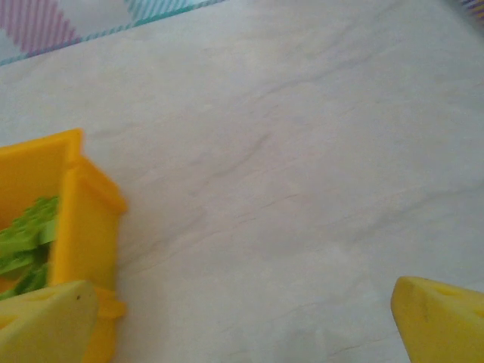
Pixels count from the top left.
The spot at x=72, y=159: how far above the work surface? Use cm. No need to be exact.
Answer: 8 cm
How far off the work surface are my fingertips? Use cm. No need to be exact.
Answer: 13 cm
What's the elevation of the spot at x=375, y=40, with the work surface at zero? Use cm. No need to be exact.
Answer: 0 cm
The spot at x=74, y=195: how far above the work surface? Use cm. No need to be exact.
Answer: 8 cm
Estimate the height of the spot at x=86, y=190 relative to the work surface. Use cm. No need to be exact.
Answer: 6 cm
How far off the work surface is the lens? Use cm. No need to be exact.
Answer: 23 cm
